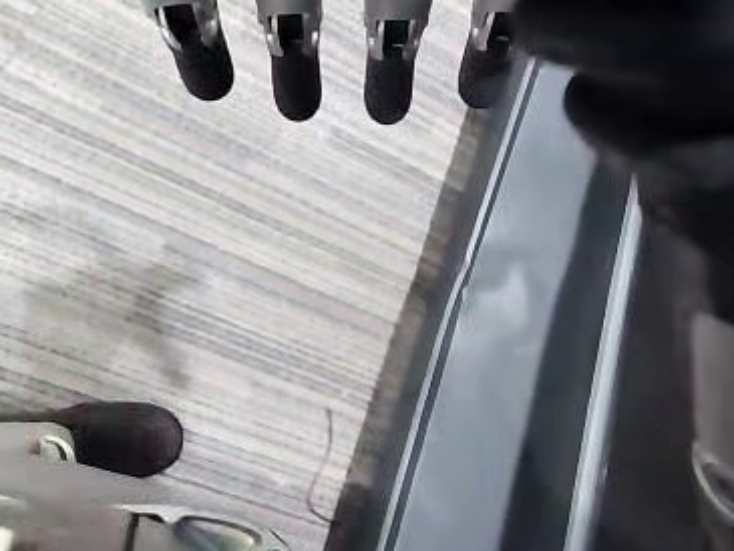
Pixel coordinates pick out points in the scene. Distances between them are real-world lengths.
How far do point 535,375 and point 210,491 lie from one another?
0.326 m

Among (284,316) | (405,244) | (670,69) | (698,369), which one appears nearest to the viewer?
(670,69)

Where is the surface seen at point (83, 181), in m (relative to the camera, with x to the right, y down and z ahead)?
(-0.271, -0.089, 0.582)

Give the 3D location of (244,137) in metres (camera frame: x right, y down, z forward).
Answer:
(-0.131, -0.147, 0.649)

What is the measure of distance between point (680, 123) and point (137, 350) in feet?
1.902

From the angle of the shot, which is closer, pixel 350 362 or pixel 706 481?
pixel 706 481

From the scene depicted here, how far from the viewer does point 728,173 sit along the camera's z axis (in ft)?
0.208

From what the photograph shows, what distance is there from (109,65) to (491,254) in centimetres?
42.2

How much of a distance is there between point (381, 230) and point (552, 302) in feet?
0.674

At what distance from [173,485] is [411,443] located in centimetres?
22.8

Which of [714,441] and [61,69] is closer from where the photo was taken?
[714,441]

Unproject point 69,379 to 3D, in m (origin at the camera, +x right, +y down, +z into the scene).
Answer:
(-0.268, 0.093, 0.556)

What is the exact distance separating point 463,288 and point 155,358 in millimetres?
299

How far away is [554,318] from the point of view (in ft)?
1.941

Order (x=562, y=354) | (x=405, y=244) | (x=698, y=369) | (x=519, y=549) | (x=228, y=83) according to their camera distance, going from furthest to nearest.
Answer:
1. (x=405, y=244)
2. (x=562, y=354)
3. (x=519, y=549)
4. (x=228, y=83)
5. (x=698, y=369)

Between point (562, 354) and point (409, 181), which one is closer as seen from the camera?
point (562, 354)

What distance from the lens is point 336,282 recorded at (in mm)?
664

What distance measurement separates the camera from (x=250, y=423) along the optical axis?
0.609 m

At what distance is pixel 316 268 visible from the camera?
65.8cm

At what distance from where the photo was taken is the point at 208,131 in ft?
2.085

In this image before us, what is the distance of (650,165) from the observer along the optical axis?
7.0cm

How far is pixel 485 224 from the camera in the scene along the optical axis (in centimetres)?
59.5

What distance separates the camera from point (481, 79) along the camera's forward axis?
0.510 feet
